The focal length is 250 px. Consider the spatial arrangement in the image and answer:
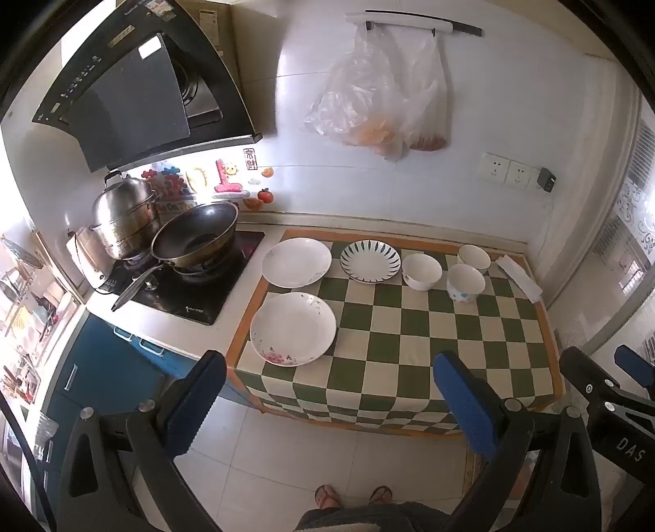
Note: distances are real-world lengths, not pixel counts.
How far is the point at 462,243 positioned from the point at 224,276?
0.81 meters

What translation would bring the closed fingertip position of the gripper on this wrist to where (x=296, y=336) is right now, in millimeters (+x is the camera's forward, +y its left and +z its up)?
(464, 78, -111)

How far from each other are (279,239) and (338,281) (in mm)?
283

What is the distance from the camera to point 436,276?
655mm

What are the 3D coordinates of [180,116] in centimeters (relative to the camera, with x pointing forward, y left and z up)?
(43.5, 35.8, 38.5)

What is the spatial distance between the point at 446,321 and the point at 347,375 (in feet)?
0.96

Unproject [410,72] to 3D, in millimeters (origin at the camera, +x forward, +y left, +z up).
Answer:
(431, -196, 488)

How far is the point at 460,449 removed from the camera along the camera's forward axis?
3.047 ft

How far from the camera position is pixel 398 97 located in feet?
1.47

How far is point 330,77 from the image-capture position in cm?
43.6

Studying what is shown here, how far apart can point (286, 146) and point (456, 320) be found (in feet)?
2.31

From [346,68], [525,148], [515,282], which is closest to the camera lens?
[346,68]

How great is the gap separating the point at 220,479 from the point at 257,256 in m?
1.15

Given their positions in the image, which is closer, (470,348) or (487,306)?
(470,348)

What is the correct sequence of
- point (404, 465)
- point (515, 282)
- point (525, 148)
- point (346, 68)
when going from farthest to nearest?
1. point (404, 465)
2. point (515, 282)
3. point (525, 148)
4. point (346, 68)

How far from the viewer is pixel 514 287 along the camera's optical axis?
0.65m

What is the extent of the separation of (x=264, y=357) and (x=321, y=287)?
0.836ft

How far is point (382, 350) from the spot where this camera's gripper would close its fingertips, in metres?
0.46

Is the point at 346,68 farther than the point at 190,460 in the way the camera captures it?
No

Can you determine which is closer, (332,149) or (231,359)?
(231,359)

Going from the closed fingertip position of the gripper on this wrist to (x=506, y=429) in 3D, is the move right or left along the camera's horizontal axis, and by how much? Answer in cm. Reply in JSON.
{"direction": "right", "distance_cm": 5.5}

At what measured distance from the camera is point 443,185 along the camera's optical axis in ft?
2.24

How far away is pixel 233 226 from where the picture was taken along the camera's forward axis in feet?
2.27

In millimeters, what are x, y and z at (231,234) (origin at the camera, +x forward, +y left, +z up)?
(691, 287, 121)

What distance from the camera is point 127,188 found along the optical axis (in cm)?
64.8

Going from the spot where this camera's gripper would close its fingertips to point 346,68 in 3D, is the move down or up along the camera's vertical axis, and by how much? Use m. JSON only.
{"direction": "up", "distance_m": 0.493}

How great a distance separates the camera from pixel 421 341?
564mm
